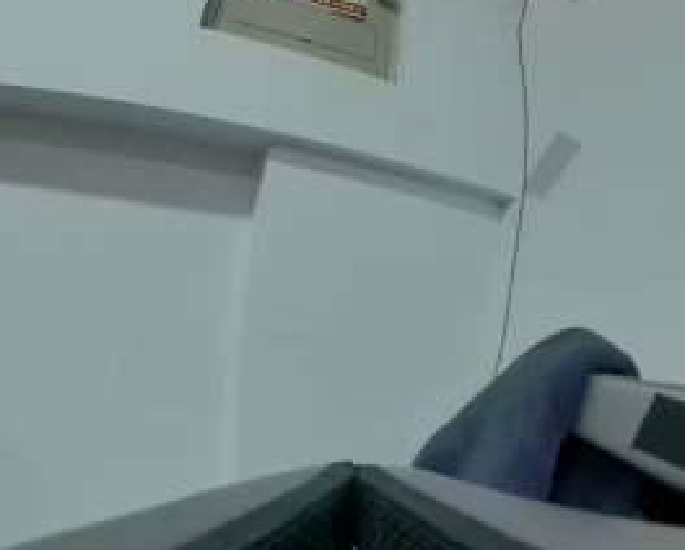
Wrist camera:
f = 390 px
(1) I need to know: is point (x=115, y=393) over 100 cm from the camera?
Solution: Nope.
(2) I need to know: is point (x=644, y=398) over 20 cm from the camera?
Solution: Nope.
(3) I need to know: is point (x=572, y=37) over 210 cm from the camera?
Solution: Nope.
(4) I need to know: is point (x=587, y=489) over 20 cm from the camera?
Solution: Nope.
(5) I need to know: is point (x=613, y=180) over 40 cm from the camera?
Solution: Yep.
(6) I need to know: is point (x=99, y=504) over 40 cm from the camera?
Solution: Yep.
